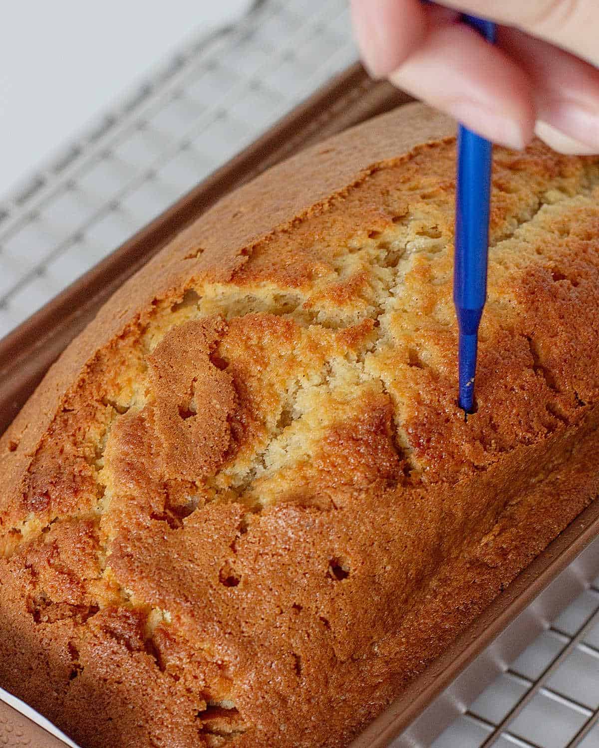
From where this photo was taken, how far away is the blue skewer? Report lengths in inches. 11.2 inches
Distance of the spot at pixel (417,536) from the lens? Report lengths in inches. 13.3 inches
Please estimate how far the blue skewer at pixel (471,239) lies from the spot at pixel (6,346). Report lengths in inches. 6.7 inches
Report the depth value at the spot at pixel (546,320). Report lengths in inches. 14.0 inches
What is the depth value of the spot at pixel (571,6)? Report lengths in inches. 10.0 inches
